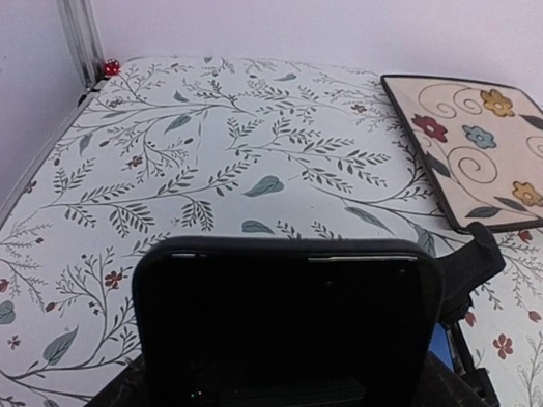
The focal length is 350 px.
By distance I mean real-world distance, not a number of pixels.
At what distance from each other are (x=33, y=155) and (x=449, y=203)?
439 millimetres

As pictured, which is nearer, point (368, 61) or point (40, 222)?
point (40, 222)

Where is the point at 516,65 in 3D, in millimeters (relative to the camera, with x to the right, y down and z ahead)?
(307, -172, 347)

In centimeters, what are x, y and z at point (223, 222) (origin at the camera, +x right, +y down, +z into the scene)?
(-3.5, 1.3, 25.2)

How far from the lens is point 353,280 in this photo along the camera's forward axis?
0.074m

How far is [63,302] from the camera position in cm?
20.6

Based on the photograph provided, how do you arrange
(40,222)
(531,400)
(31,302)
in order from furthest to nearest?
(40,222)
(31,302)
(531,400)

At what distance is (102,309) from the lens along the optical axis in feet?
0.675

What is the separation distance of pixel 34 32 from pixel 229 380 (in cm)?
42.5

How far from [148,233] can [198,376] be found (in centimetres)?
18.0

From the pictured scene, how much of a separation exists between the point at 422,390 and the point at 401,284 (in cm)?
3.5

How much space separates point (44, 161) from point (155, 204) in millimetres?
159

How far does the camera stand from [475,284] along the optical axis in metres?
0.161

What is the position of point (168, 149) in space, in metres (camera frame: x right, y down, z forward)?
(-0.092, -0.047, 0.302)

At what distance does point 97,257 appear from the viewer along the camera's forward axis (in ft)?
0.756

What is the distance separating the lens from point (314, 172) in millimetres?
284

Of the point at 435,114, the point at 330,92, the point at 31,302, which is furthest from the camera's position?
the point at 330,92

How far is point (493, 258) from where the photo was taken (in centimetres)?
15.7

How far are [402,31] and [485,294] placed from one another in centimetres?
29.8

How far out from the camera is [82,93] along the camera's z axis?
43.1 centimetres

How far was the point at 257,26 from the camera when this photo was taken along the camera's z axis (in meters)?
0.377

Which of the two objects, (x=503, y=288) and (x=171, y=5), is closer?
(x=503, y=288)

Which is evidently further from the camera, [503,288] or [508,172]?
[508,172]
